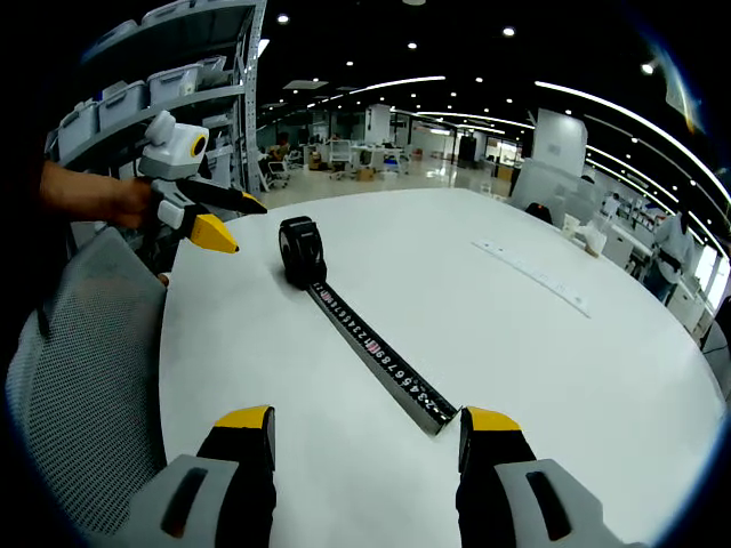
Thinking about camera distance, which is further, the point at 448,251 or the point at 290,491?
the point at 448,251

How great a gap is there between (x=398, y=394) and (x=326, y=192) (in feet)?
12.145

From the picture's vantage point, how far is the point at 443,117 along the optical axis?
453.3 cm

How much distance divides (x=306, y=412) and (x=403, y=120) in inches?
242.89

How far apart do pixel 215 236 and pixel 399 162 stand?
5.092m

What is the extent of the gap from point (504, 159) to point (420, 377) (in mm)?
6161

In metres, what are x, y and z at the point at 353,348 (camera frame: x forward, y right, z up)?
(0.241, -0.016, -0.058)

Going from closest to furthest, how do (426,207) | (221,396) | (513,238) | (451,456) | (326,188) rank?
(451,456), (221,396), (513,238), (426,207), (326,188)

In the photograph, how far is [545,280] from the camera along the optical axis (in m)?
0.382

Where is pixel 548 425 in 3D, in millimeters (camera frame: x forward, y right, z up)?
(162, 177, -132)

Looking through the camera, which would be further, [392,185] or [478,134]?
[478,134]

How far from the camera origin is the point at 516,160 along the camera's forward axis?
424.5 cm

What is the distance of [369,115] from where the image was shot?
457.9 centimetres

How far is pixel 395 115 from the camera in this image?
4.602 m

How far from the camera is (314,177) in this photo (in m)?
4.388

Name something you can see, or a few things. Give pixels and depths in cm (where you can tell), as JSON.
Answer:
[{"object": "grey mesh chair", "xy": [80, 378]}, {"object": "case", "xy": [303, 250], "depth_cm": 29.5}]

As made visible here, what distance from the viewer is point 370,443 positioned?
163mm

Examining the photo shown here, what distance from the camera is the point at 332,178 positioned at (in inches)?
168.03
